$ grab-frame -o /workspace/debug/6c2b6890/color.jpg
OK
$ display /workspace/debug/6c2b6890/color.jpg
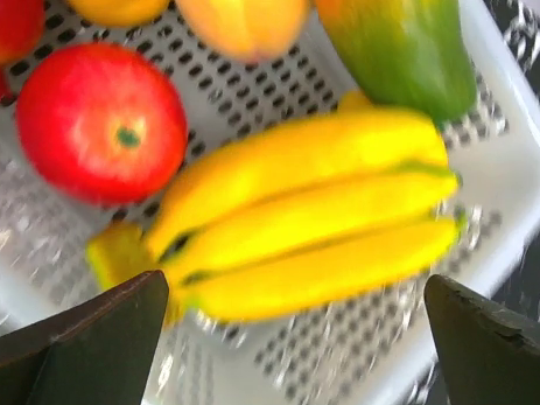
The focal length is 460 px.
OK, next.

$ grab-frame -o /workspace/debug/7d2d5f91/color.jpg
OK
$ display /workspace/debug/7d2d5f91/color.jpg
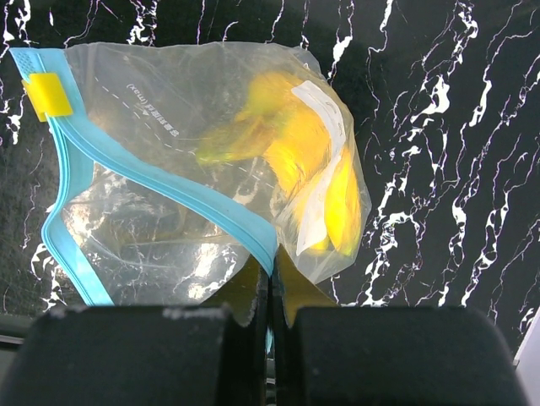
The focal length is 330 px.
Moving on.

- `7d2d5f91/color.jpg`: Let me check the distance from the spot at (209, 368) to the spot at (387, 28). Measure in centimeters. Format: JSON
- {"result_cm": 38.1}
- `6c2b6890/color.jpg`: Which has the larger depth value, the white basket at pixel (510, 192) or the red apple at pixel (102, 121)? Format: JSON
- {"result": "white basket"}
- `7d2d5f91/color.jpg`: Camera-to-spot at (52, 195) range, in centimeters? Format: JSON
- {"result_cm": 31.7}
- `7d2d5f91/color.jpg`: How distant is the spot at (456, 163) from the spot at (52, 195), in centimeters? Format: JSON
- {"result_cm": 43.3}
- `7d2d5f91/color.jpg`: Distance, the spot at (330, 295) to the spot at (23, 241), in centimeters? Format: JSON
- {"result_cm": 33.0}
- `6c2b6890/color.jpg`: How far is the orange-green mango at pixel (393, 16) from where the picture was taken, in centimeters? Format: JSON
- {"result_cm": 20.6}
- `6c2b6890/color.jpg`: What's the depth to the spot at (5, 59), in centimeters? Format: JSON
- {"result_cm": 22.4}
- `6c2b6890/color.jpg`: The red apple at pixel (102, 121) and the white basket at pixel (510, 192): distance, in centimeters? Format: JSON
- {"result_cm": 22.8}
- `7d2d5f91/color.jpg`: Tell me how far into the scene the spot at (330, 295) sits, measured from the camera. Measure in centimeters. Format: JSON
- {"result_cm": 39.2}
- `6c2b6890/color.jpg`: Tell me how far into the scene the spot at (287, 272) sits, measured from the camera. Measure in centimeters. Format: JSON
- {"result_cm": 24.4}
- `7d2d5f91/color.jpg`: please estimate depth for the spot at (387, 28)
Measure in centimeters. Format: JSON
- {"result_cm": 33.5}
